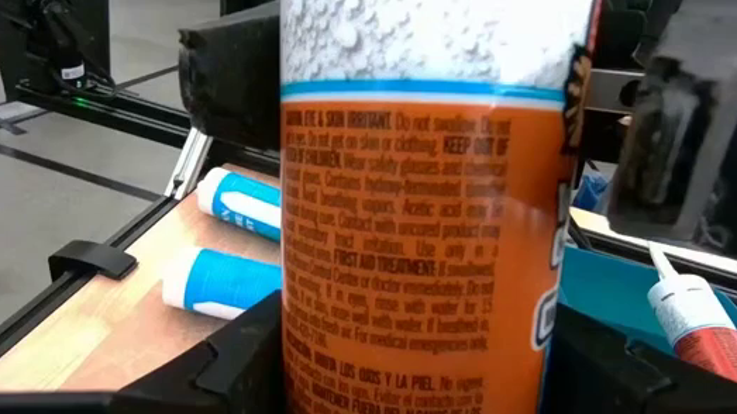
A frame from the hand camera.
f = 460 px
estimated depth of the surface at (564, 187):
2.6 in
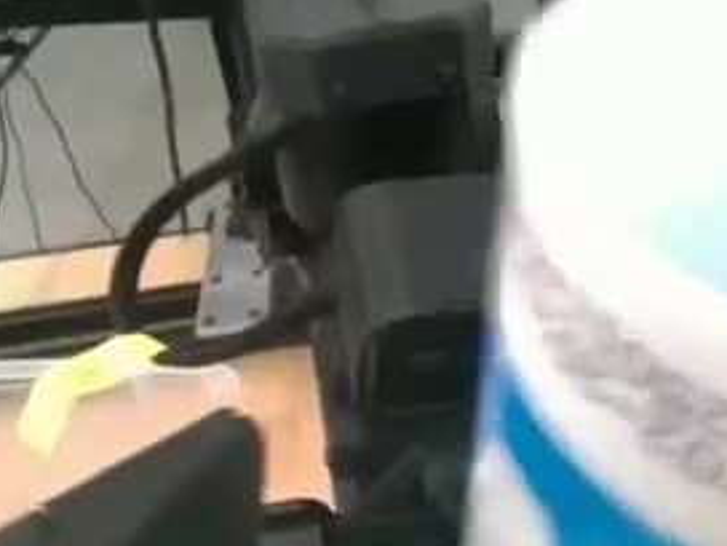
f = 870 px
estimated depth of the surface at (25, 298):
26.4 in
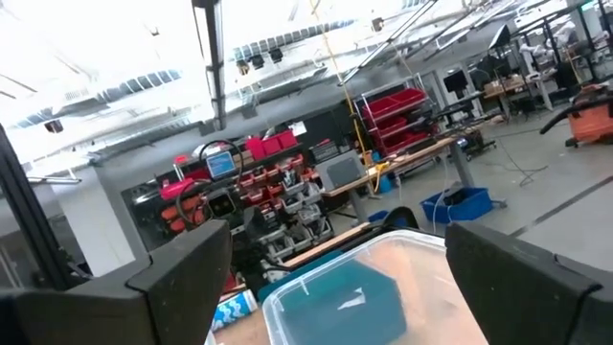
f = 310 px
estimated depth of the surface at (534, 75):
176.0 in
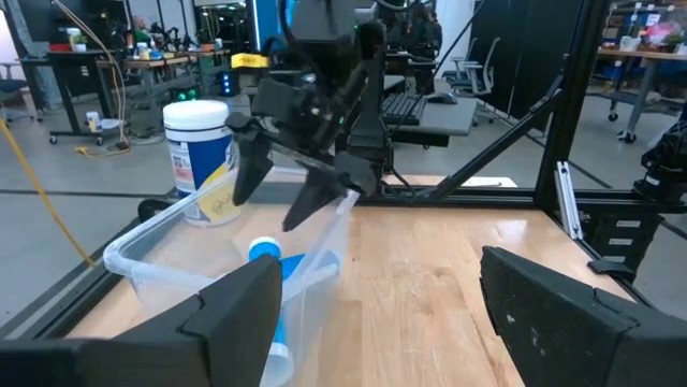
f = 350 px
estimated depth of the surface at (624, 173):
116.0 in
